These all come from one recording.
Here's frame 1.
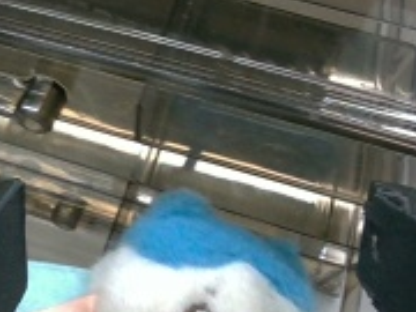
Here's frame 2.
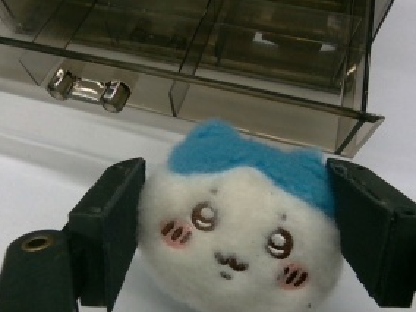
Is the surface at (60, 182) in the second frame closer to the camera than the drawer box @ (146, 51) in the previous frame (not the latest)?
no
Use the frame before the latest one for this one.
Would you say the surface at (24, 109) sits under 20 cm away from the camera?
yes
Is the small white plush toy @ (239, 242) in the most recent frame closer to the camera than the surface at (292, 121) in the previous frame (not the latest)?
yes
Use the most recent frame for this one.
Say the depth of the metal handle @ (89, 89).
around 13.2 cm
